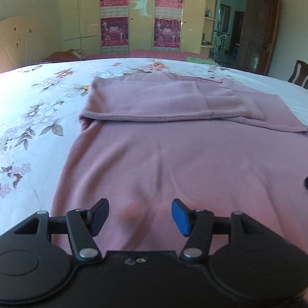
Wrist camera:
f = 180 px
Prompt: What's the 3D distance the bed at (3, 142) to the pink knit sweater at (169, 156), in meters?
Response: 0.289

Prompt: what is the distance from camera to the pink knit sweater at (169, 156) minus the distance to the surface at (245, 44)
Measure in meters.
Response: -2.455

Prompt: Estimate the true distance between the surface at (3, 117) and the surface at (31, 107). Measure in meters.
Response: 0.073

